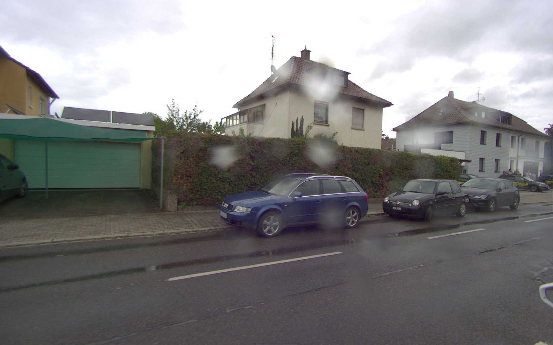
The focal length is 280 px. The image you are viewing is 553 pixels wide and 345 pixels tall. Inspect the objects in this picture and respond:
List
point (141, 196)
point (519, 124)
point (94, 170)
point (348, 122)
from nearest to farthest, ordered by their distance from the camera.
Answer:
1. point (141, 196)
2. point (94, 170)
3. point (348, 122)
4. point (519, 124)

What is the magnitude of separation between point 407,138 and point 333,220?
31544 mm

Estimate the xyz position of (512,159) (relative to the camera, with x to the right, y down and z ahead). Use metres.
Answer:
(28.88, -1.79, 35.02)

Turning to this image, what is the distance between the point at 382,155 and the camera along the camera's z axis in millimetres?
14028

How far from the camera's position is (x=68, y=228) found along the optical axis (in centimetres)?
658

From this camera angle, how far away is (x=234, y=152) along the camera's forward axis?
975 cm

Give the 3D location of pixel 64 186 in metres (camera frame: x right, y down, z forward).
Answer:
(-9.13, 0.49, 12.08)

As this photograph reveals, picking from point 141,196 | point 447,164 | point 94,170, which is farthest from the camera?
point 447,164

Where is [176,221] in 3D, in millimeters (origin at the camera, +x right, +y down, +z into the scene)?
(-2836, 1260, 7897)

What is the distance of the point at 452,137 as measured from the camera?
30.5 meters

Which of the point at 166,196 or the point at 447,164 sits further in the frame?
the point at 447,164

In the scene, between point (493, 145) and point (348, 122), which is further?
point (493, 145)

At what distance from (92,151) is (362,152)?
40.0 feet

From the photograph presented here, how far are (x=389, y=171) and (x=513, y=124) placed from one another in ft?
110

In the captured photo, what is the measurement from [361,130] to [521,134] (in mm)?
28626

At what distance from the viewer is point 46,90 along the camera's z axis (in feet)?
66.1

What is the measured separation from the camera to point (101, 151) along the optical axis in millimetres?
12702

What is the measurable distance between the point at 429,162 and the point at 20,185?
18593 mm

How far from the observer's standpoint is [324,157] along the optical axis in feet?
39.3

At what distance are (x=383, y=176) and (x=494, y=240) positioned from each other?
25.5 feet

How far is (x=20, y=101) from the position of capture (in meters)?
16.0

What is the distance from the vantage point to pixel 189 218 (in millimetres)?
8382

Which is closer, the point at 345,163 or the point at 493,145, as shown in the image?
the point at 345,163
